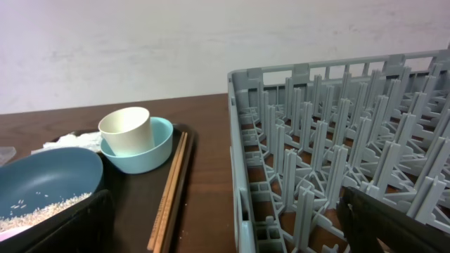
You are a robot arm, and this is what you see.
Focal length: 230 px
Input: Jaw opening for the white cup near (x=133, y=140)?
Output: 68 mm
